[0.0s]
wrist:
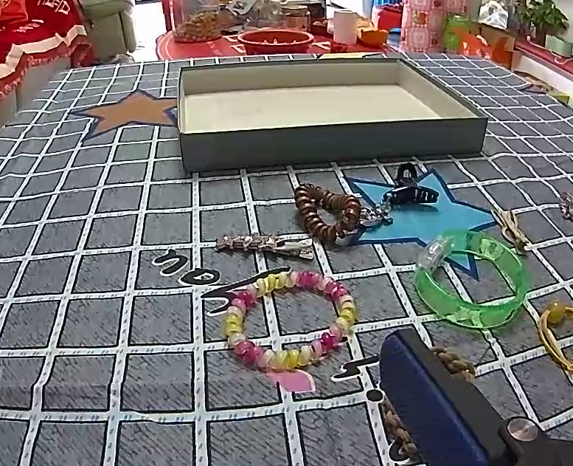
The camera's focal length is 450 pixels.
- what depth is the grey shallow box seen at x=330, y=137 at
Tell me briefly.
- It's roughly 372 millimetres from the lens.
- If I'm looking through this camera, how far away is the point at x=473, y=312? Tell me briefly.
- 236 millimetres, roughly.
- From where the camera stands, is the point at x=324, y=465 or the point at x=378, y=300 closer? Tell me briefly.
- The point at x=324, y=465 is nearer the lens.
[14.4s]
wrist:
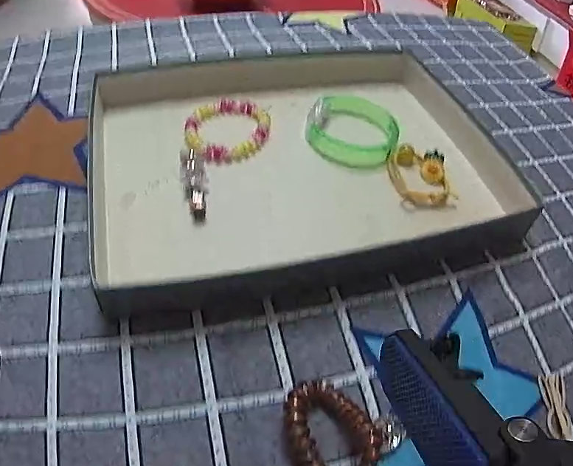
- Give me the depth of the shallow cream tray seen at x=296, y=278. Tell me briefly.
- It's about 238 millimetres away.
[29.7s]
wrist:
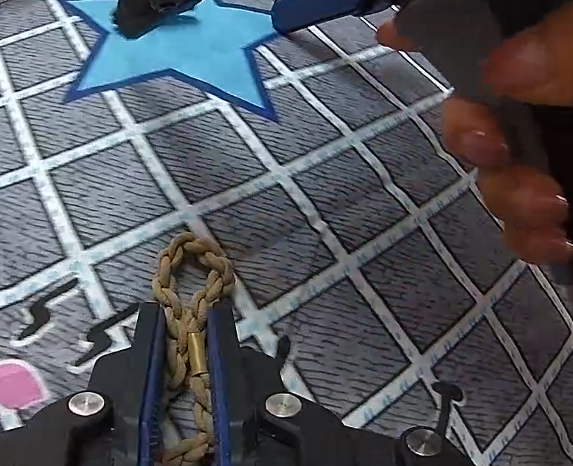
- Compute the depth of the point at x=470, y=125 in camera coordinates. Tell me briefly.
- It's 106 millimetres away.
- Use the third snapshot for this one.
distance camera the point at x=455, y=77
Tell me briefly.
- Its depth is about 107 millimetres.
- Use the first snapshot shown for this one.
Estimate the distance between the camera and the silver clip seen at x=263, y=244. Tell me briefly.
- Approximately 282 millimetres.
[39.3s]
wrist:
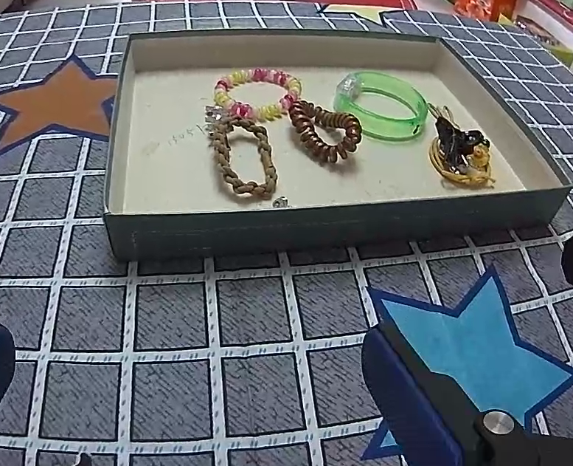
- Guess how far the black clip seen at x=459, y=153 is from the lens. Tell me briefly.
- The depth is 295 millimetres.
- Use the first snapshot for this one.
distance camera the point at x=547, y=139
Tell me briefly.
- It's 454 millimetres away.
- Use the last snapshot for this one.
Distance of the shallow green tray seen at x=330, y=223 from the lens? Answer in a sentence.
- The shallow green tray seen at x=330, y=223 sits about 229 millimetres away.
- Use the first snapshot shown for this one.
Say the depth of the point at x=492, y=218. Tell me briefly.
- Close to 325 millimetres.
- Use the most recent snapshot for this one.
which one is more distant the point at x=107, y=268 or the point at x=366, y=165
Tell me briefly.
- The more distant is the point at x=366, y=165.
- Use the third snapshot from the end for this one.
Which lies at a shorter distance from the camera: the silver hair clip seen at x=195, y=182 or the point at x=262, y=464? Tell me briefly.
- The point at x=262, y=464 is closer to the camera.
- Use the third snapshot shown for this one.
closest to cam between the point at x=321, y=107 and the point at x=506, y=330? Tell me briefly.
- The point at x=506, y=330 is nearer.
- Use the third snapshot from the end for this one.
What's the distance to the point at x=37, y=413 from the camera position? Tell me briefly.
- It's roughly 186 millimetres from the lens.
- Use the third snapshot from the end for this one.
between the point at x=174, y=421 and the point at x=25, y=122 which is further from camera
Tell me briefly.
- That's the point at x=25, y=122.
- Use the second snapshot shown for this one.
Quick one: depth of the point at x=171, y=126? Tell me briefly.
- Roughly 335 millimetres.
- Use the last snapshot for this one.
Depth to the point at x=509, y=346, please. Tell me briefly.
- The camera is 218 millimetres from the point at x=509, y=346.
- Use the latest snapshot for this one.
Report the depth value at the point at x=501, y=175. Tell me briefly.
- I'd say 314 millimetres.
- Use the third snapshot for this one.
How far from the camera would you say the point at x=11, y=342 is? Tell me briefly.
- About 112 millimetres.
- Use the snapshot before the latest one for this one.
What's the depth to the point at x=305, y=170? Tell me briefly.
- It's about 173 millimetres away.
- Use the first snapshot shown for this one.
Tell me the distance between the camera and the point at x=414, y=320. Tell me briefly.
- 242 millimetres or so.
